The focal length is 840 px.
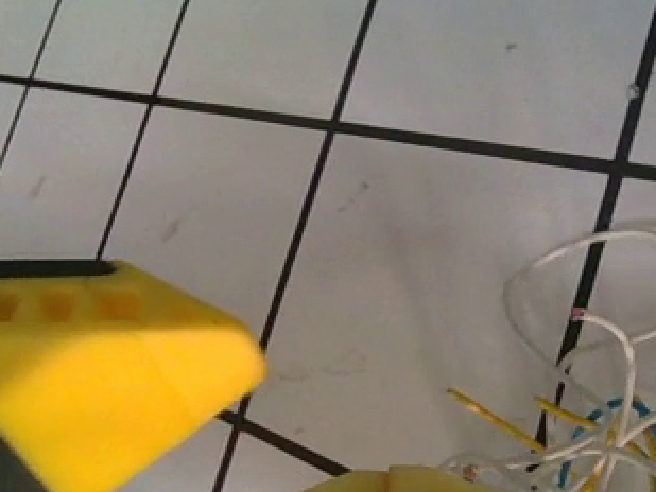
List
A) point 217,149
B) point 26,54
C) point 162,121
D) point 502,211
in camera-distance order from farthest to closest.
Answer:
point 26,54
point 162,121
point 217,149
point 502,211

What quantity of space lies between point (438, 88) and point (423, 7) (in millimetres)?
30

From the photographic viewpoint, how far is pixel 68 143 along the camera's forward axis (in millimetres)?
372

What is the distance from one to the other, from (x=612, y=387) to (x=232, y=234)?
5.65 inches

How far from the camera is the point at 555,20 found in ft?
0.760

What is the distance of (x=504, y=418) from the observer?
21.5 centimetres

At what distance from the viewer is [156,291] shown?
0.177 metres

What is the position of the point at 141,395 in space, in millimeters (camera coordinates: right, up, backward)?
(-38, -30, -173)

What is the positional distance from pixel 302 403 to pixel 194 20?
0.548 ft

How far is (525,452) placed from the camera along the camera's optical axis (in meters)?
0.209

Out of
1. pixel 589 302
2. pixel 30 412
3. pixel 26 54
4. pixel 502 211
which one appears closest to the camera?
pixel 30 412

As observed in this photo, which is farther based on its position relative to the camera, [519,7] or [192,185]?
[192,185]

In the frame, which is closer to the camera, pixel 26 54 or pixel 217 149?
pixel 217 149

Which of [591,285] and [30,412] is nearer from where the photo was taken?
[30,412]

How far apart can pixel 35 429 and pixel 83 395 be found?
1.3 centimetres

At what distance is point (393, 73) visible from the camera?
0.265 meters

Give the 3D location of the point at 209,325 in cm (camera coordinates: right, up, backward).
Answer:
(-2.3, -1.5, -16.8)

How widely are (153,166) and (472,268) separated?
15.2 cm

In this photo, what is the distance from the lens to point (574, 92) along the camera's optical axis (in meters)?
0.223

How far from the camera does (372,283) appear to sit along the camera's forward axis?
0.824 feet

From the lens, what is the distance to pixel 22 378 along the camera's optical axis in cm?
16.6

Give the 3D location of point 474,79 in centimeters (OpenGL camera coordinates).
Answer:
(4.3, 4.9, -24.5)

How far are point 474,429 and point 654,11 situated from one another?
0.392 ft
